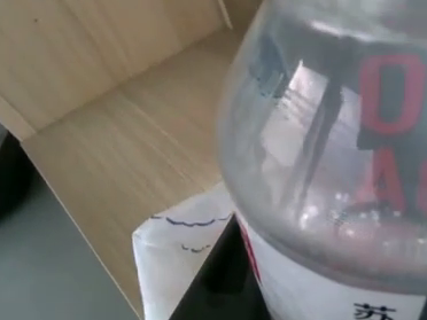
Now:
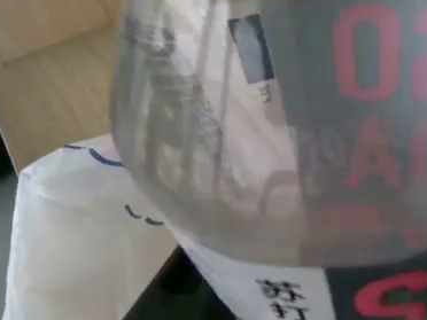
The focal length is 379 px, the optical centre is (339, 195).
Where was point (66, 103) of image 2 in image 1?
[96, 161]
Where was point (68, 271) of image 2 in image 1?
[166, 281]
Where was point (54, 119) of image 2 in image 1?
[91, 175]
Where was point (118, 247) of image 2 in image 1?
[184, 267]
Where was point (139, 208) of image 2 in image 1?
[191, 245]
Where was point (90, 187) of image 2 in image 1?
[167, 238]
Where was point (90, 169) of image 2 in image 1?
[166, 228]
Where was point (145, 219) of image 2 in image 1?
[194, 250]
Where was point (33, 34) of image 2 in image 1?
[59, 105]
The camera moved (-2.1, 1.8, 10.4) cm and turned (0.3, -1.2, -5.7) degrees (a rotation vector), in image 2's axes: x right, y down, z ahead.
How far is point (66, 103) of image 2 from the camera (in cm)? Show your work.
Match in image 1: (96, 161)
Lens distortion: small
Corrected for the turn = (96, 161) rotated by (-0.3, 1.2, 5.7) degrees = (112, 140)
Shift in x = 112 - 66 = 46 px
Pixels from centre = 112 - 339 = -227 px
Depth = (focal length · move right - pixels from centre · move ahead) / shift = (379 · (-2.1) - (-227) · 10.4) / 46 = (-795.9 - (-2360.8)) / 46 = 1564.9 / 46 = 34.0 cm
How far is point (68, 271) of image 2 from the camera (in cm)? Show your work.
Match in image 1: (166, 281)
Lens distortion: small
Corrected for the turn = (166, 281) rotated by (-0.3, 1.2, 5.7) degrees = (168, 265)
Shift in x = 168 - 68 = 100 px
Pixels from centre = 168 - 339 = -171 px
Depth = (focal length · move right - pixels from centre · move ahead) / shift = (379 · (-2.1) - (-171) · 10.4) / 100 = (-795.9 - (-1778.4)) / 100 = 982.5 / 100 = 9.8 cm
